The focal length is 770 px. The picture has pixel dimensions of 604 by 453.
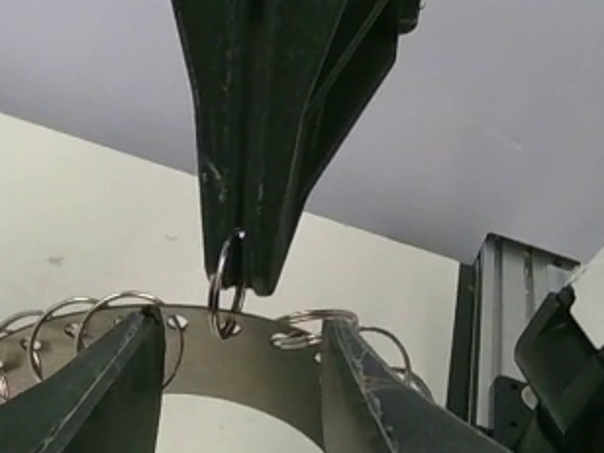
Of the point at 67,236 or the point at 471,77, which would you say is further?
the point at 471,77

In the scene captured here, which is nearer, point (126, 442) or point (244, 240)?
point (126, 442)

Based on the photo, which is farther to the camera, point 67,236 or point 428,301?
point 428,301

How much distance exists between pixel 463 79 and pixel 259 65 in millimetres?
570

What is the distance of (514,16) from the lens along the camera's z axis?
65.7cm

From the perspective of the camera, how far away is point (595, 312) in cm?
42.4

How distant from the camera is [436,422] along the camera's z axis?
0.092m

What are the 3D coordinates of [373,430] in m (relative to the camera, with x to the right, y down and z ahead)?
(0.008, 0.024, 0.090)

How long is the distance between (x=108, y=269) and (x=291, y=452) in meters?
0.210

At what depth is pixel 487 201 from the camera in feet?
2.458

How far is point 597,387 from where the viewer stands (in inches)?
16.27

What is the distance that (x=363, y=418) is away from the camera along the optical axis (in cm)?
9.4

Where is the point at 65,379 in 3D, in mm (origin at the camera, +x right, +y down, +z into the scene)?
(-33, 21, 105)

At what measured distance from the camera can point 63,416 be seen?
0.300 feet

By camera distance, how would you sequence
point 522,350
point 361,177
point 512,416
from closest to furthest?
point 522,350
point 512,416
point 361,177

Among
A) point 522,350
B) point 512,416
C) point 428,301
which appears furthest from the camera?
point 428,301

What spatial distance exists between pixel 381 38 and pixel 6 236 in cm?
48.6

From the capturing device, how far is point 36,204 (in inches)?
25.49

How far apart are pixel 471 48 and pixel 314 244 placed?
21.8cm

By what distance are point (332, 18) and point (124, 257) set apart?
50.2cm

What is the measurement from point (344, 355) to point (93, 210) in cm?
57.3

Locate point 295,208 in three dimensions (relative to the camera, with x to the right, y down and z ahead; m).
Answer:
(-0.002, -0.004, 0.165)

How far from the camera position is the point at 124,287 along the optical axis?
0.589 metres
